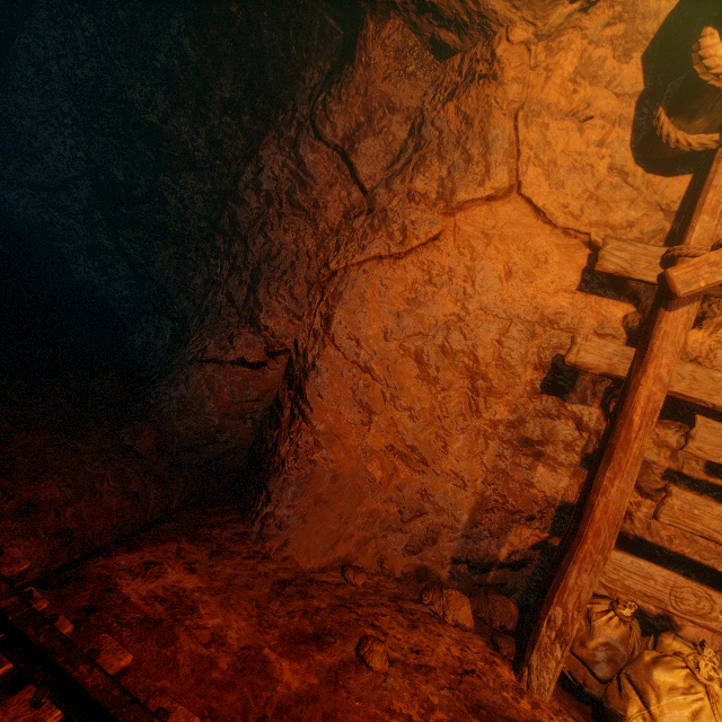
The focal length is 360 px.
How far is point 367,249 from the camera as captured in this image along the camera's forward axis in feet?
10.8

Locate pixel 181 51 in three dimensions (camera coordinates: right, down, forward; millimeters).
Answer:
(-1983, -3413, 3979)

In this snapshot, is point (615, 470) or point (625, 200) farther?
point (625, 200)

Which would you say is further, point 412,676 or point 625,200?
point 625,200

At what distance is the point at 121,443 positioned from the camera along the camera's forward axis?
3.11 m

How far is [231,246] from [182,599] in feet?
11.0

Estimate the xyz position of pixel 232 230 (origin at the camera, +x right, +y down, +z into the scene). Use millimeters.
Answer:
(-1438, -1463, 4055)

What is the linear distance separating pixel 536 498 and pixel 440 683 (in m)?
1.59

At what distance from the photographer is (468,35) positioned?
2.82 meters

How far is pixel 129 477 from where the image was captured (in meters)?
2.94

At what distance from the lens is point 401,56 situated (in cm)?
316

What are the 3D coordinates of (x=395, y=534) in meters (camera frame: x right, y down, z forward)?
(0.30, 1.51, 3.15)

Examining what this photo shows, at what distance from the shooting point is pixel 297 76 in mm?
3791

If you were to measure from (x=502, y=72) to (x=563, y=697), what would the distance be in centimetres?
440

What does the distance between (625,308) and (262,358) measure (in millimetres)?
3138

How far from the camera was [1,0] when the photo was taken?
434 cm

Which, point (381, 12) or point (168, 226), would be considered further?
point (168, 226)

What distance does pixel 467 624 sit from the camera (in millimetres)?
2709

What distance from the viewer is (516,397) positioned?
3082 mm

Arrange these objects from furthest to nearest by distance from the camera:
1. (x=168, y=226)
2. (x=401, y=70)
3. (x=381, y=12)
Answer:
(x=168, y=226)
(x=401, y=70)
(x=381, y=12)

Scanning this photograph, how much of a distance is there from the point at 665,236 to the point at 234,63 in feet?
14.9

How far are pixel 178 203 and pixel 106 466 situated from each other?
319 cm

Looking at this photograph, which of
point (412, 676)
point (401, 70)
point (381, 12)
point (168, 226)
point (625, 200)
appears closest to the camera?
point (412, 676)
